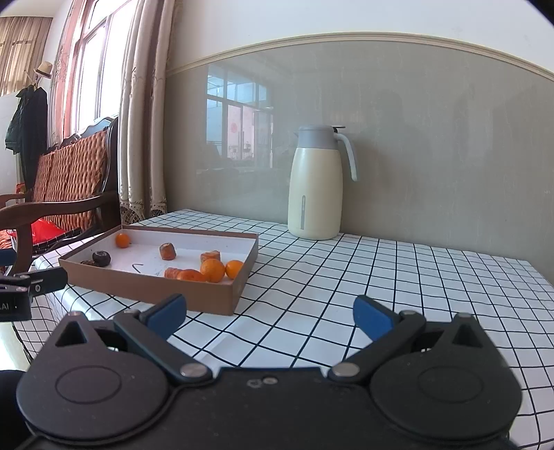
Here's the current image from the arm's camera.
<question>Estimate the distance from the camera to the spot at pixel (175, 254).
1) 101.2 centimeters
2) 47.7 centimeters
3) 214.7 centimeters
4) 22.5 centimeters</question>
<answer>2)</answer>
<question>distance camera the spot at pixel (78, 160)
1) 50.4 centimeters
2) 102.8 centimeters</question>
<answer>2)</answer>
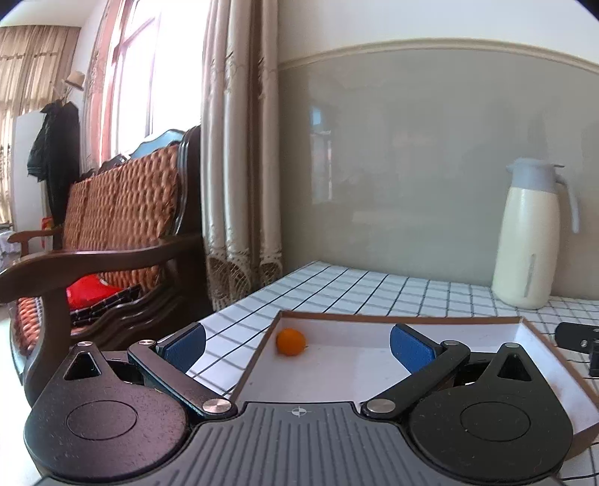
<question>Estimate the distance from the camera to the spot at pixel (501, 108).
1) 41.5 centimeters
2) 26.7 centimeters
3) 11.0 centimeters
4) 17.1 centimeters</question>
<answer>1)</answer>
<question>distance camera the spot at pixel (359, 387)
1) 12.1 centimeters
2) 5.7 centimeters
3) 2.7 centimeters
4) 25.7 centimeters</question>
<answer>4)</answer>
